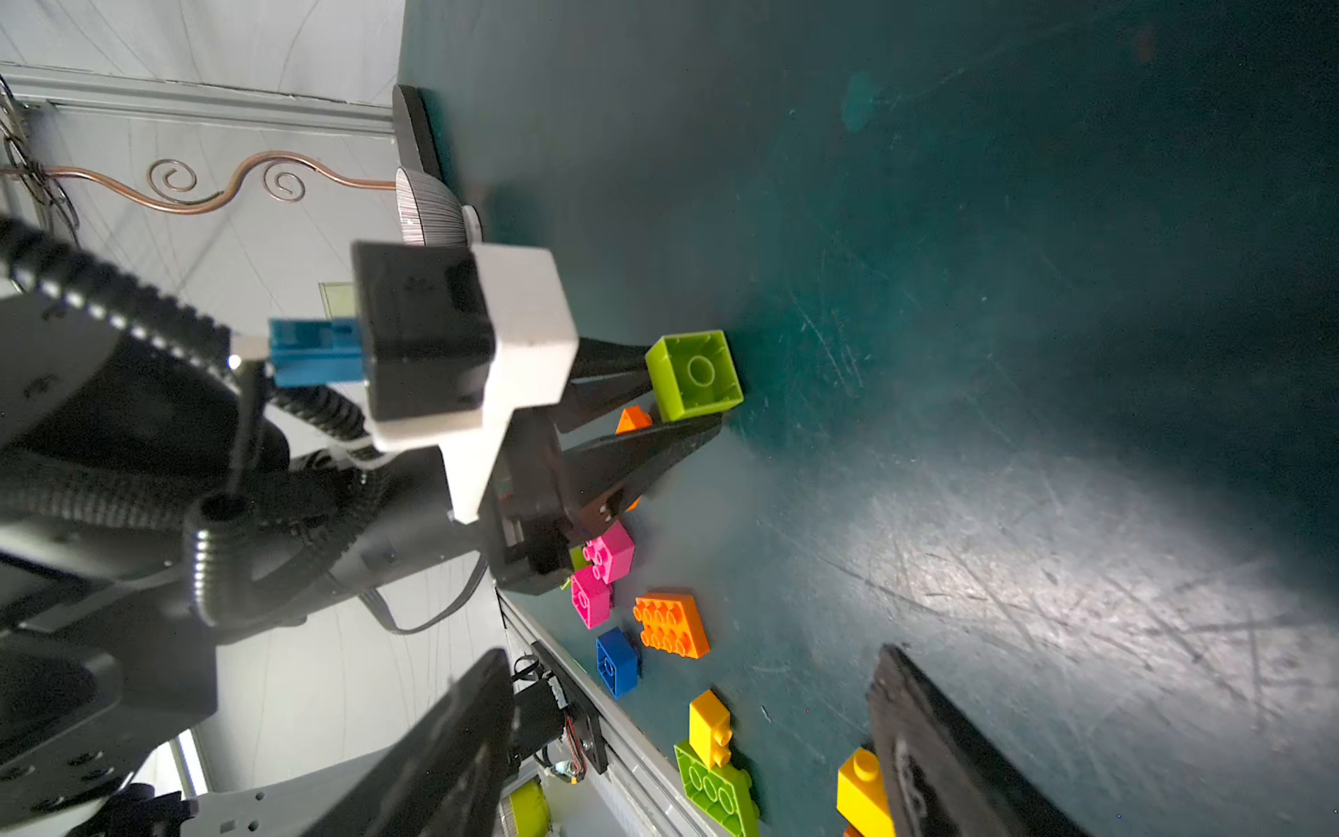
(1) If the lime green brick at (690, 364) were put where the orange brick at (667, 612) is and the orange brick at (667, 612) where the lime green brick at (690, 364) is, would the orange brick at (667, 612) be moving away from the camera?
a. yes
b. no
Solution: b. no
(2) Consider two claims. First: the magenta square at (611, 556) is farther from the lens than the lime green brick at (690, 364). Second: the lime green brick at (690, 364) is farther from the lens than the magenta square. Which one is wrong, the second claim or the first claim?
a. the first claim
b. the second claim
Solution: b. the second claim
